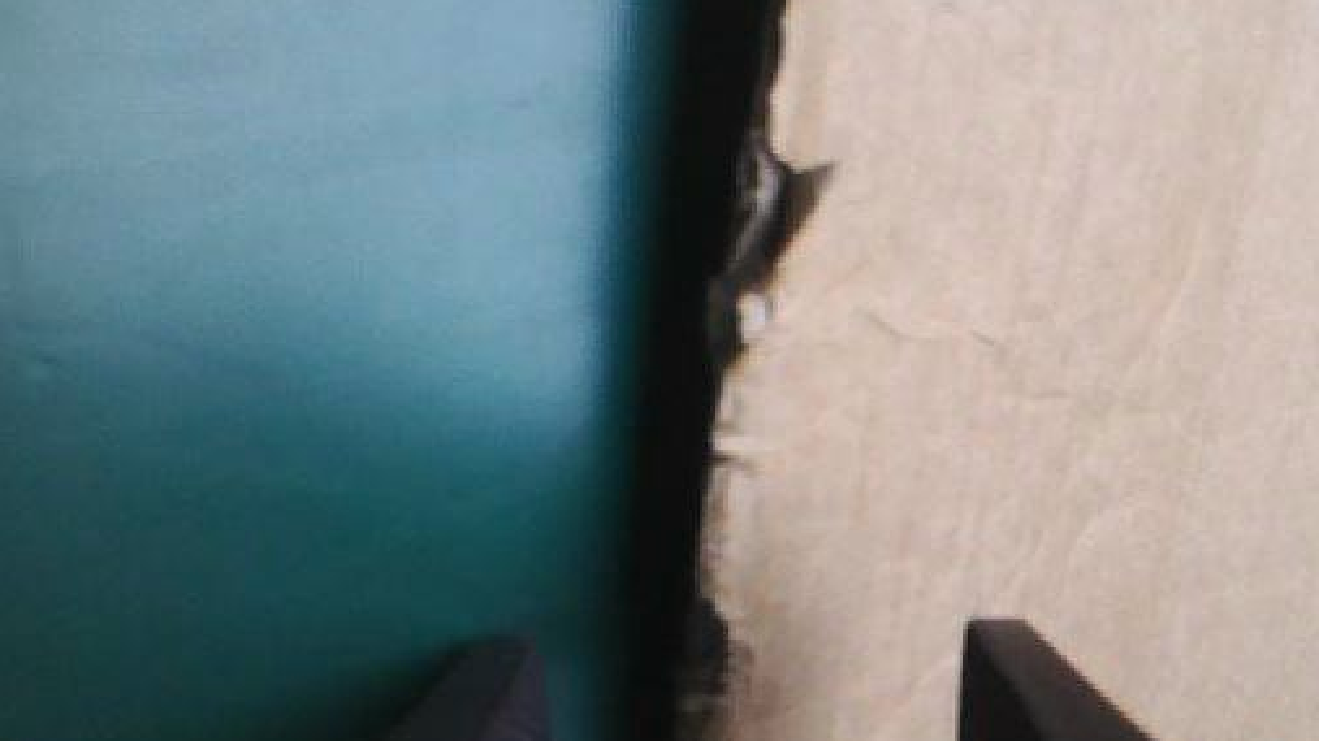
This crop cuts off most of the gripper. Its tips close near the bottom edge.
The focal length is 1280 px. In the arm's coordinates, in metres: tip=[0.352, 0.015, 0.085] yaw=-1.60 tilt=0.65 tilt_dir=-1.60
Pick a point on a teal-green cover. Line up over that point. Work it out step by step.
Teal-green cover: pixel (284, 107)
Where the gripper would land: (711, 691)
Offset right in the image ≈ -0.032 m
Offset up in the image ≈ 0.059 m
Image right, in the arm's axes = (cos(yaw), sin(yaw)) = (cos(-1.60), sin(-1.60)) = (-0.029, -1.000)
Image up, in the arm's axes = (-sin(yaw), cos(yaw)) = (1.000, -0.029)
Move = offset right × image right + offset up × image up = -0.032 × (-0.029, -1.000) + 0.059 × (1.000, -0.029) = (0.060, 0.030) m
New position = tip + move = (0.352, 0.015) + (0.060, 0.030) = (0.412, 0.045) m
Distance to move = √(0.060² + 0.030²) = 0.067 m
Already lined up (within 0.02 m)? 0.067 ≥ 0.02, so no
